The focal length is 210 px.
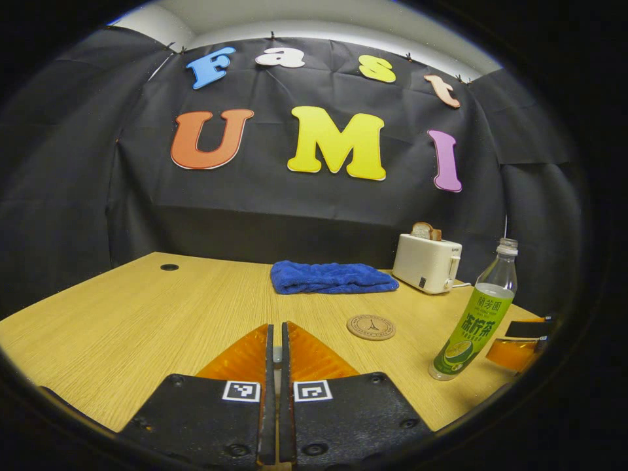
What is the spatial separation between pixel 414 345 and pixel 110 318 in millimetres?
485

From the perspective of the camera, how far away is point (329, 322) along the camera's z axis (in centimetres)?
33.8

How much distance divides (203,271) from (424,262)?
60.3 cm

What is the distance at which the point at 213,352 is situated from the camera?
203 millimetres

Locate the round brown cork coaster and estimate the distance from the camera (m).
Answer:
[371, 327], 0.320 m

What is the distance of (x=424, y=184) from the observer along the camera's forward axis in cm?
70.0

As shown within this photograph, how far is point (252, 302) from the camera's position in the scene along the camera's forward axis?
38.0 cm

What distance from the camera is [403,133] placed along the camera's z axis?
2.227ft

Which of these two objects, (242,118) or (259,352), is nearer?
(259,352)

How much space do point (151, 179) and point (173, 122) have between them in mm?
289

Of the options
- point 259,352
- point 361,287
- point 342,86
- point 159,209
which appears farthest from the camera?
point 342,86

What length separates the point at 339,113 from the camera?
2.136ft

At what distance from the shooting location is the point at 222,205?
621 millimetres

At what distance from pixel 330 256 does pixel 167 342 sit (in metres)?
0.559

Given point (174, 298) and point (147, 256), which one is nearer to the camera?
point (174, 298)

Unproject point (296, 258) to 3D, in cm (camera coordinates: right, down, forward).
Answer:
(-5.7, 8.6, 67.3)

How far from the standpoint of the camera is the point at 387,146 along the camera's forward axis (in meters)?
0.677

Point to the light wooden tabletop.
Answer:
[132, 314]

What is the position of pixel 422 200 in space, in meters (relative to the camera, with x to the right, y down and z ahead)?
(0.413, -0.147, 0.706)
